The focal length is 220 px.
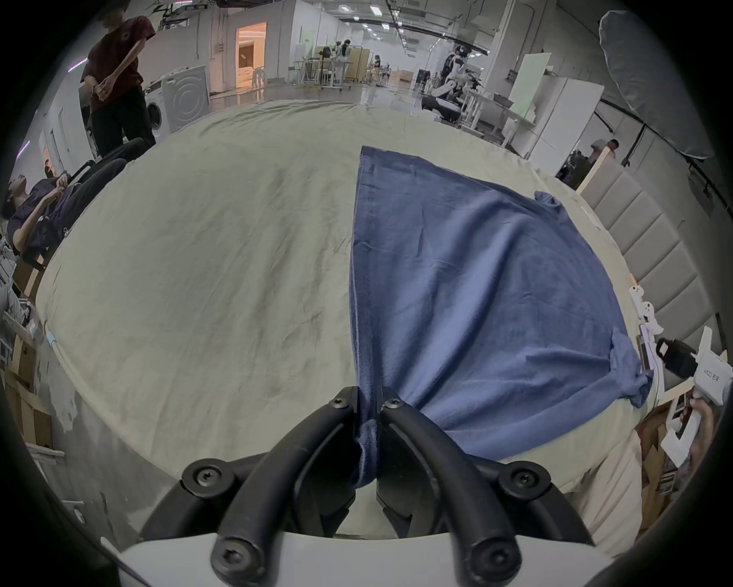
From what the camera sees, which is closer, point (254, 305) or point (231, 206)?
point (254, 305)

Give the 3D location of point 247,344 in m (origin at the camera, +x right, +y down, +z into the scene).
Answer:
(-0.099, 0.042, 0.162)

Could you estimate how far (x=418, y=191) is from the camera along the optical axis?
31.6 cm

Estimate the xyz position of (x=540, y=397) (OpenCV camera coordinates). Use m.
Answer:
(0.171, 0.102, 0.154)

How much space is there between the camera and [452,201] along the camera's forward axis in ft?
1.057

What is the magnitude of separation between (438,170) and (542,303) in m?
0.298

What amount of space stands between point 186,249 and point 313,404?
0.231 metres

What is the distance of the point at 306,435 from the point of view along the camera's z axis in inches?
2.55

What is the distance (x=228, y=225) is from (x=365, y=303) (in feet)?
0.651

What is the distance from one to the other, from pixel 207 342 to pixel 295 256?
0.121 metres

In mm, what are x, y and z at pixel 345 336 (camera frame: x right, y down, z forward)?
(-18, 35, 179)

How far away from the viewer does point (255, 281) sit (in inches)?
7.62

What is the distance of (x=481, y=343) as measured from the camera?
193 millimetres

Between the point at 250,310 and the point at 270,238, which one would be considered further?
the point at 270,238

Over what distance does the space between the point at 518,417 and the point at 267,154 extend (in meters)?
0.542

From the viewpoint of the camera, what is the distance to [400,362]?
165 mm

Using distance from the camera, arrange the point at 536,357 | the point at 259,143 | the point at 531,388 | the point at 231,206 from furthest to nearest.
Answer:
1. the point at 259,143
2. the point at 231,206
3. the point at 536,357
4. the point at 531,388

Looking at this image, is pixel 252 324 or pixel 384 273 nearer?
pixel 252 324

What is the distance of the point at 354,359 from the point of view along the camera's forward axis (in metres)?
0.167

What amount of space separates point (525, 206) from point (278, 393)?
0.560 meters

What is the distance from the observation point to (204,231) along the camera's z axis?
218mm

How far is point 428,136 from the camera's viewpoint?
1.756 feet

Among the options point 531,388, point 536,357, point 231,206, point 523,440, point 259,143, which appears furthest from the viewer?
point 259,143
